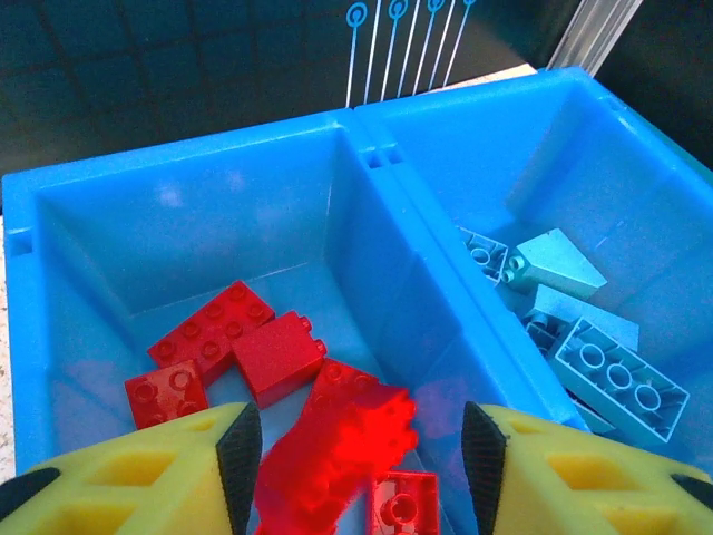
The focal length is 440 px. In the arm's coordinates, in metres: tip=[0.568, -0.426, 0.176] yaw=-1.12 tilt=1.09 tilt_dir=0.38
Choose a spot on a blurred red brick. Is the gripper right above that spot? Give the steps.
Blurred red brick: at (335, 461)
Spot straight below the gripper: (325, 496)
Offset right in the picture ~ 0.004 m
Offset up in the picture ~ 0.015 m
Picture right, in the arm's axes = (cos(yaw), sin(yaw)) = (cos(-1.12), sin(-1.12)) = (0.436, -0.900)
Picture up, in the arm's axes = (-sin(yaw), cos(yaw)) = (0.900, 0.436)
Move = offset right * picture right + offset up * picture up = 0.004 * (0.436, -0.900) + 0.015 * (0.900, 0.436) = (0.015, 0.003) m
Goal = tip + move = (0.568, -0.426) + (0.015, 0.003) = (0.583, -0.423) m
Length of the move = sqrt(0.015**2 + 0.003**2) = 0.015 m
Lined up (within 0.02 m)? 0.015 < 0.02, so yes
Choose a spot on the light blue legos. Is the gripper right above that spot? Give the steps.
Light blue legos: at (607, 373)
Spot straight below the gripper: (325, 496)
Offset right in the picture ~ 0.142 m
Offset up in the picture ~ 0.060 m
Picture right, in the arm's axes = (cos(yaw), sin(yaw)) = (cos(-1.12), sin(-1.12)) = (0.436, -0.900)
Picture up, in the arm's axes = (-sin(yaw), cos(yaw)) = (0.900, 0.436)
Move = offset right * picture right + offset up * picture up = 0.142 * (0.436, -0.900) + 0.060 * (0.900, 0.436) = (0.116, -0.102) m
Goal = tip + move = (0.568, -0.426) + (0.116, -0.102) = (0.684, -0.528) m
Length of the move = sqrt(0.116**2 + (-0.102)**2) = 0.154 m
Lined up (within 0.02 m)? 0.154 >= 0.02, so no
